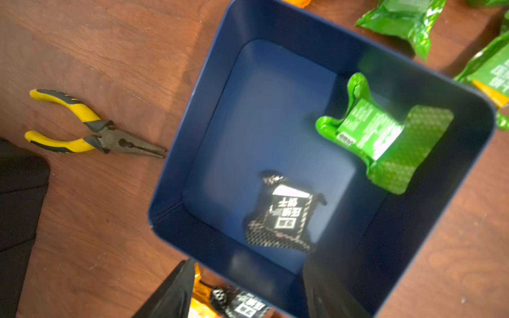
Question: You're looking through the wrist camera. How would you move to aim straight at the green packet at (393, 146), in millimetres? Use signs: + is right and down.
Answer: 122, -31

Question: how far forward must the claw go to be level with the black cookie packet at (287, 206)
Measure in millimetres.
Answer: 71

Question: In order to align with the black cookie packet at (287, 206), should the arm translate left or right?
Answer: right

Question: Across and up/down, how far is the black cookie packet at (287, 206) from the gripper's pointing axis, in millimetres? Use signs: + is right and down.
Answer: 34, 23

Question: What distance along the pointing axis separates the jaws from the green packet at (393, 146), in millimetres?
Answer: 79

